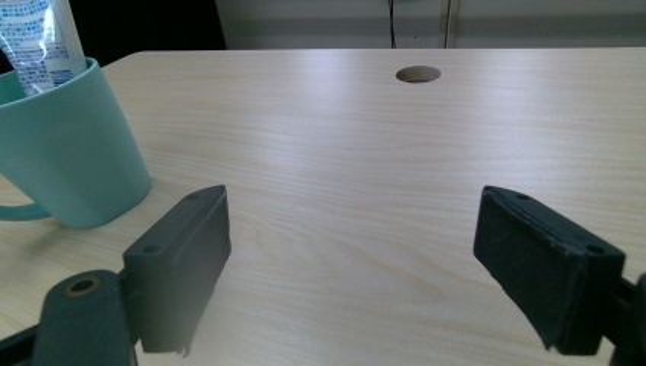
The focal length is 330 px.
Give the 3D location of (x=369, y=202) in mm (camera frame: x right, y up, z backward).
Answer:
(33, -14, -231)

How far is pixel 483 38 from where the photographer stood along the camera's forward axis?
49.54 inches

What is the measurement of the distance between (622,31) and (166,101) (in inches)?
55.19

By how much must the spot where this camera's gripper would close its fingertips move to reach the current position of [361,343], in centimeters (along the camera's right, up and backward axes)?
(1.0, -7.1, -4.6)

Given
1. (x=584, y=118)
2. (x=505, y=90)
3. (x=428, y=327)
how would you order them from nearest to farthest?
(x=428, y=327), (x=584, y=118), (x=505, y=90)

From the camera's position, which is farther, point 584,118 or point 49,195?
point 584,118

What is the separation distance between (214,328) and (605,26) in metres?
1.466

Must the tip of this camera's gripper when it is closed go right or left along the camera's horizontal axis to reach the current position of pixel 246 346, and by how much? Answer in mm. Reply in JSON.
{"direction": "left", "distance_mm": 47}

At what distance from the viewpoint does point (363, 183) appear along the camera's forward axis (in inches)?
9.68

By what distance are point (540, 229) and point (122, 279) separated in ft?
0.289

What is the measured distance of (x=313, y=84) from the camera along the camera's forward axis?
1.313 ft

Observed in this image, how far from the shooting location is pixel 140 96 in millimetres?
453

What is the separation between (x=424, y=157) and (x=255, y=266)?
0.498 feet

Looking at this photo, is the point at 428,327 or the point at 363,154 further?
the point at 363,154

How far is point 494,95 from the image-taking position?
320mm

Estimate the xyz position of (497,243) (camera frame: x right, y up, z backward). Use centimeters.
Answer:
(4.7, -1.6, -8.8)

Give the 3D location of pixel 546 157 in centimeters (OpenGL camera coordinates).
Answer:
(16.4, 1.8, -24.1)

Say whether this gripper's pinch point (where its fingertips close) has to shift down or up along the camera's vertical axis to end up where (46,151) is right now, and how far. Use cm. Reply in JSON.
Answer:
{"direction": "up", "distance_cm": 2.6}

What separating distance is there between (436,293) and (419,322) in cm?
1.9

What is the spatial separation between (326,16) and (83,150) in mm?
1392

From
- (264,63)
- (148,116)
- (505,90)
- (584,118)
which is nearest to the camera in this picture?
(584,118)

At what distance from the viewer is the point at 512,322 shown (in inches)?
6.12

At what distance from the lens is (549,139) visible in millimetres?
257

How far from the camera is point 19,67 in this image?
212 millimetres

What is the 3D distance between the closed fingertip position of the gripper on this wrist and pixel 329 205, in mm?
122

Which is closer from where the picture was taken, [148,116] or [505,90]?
[505,90]

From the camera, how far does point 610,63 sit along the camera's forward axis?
13.34 inches
